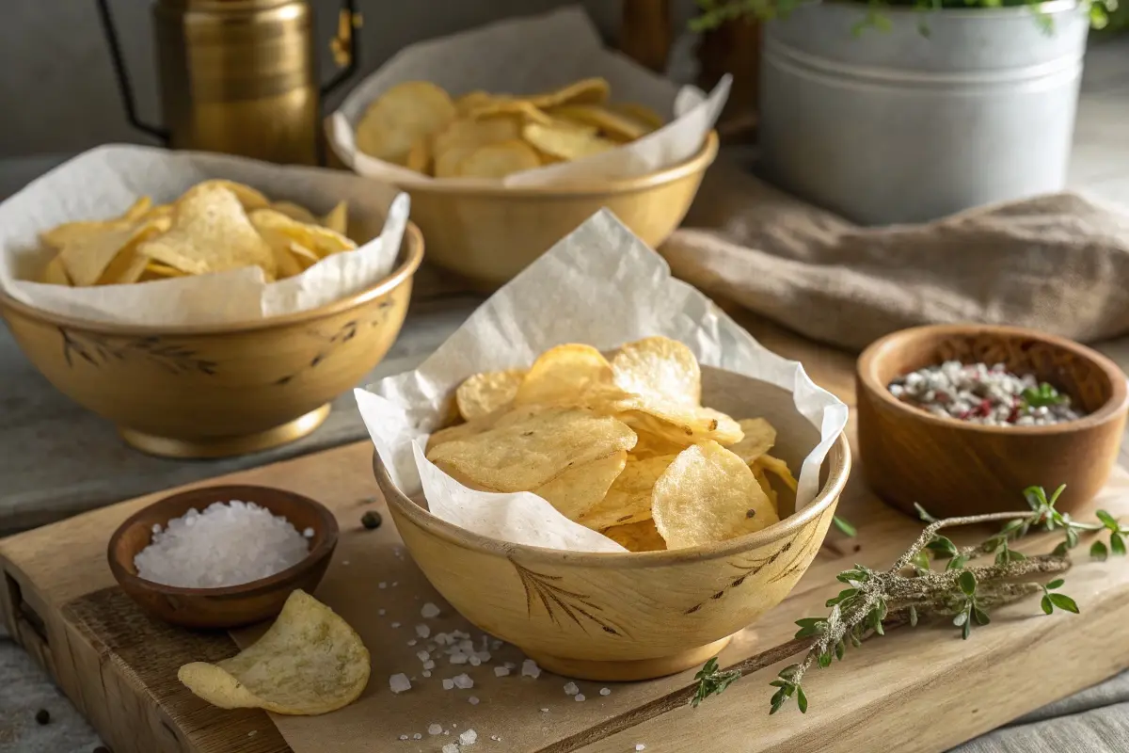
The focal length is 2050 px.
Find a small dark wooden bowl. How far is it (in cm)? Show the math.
Pixel: (226, 596)
Edge pixels: (115, 573), (337, 542)
Apparent span = √((337 − 115)² + (573 − 542)²) = 224 px
Real span ≈ 7.4 cm
Distance from the camera = focal length × real span / apparent span = 2050 × 7.4 / 224 = 67.7 cm
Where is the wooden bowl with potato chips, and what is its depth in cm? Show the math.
Pixel: (631, 493)
Edge pixels: (397, 524), (841, 490)
Apparent span = √((841 − 397)² + (524 − 490)²) = 445 px
Real span ≈ 14.0 cm
Distance from the camera = focal length × real span / apparent span = 2050 × 14.0 / 445 = 64.5 cm
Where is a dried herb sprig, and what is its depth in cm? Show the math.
Pixel: (936, 588)
Edge pixels: (692, 700), (1108, 514)
Apparent span = √((1108 − 692)² + (700 − 514)²) = 456 px
Real span ≈ 15.0 cm
Distance from the camera = focal length × real span / apparent span = 2050 × 15.0 / 456 = 67.4 cm
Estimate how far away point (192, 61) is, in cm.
93.0
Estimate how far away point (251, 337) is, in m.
0.755
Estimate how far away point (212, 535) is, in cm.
69.5
